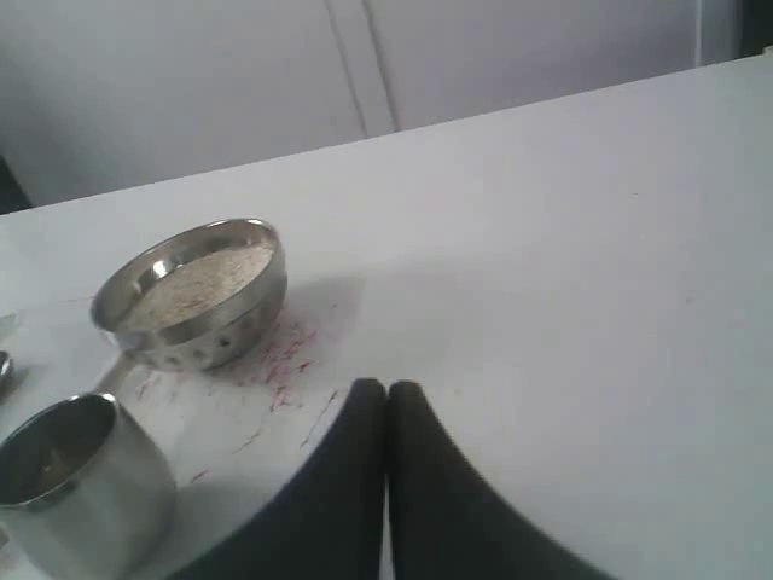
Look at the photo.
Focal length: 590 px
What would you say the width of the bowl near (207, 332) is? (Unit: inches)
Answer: 4.9 inches
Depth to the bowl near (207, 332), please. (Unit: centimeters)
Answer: 38.7 centimeters
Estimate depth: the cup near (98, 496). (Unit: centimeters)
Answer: 27.9 centimeters
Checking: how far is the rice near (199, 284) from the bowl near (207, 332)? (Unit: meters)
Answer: 0.071 meters
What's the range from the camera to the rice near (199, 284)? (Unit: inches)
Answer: 17.6 inches
